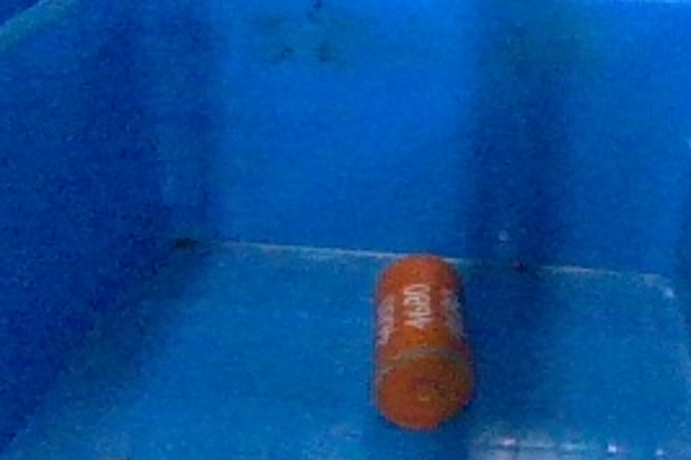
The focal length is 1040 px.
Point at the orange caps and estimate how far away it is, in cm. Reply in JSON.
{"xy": [420, 342], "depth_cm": 45.7}
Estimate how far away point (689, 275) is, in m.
0.534
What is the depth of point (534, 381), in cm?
49.4
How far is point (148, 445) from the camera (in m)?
0.449
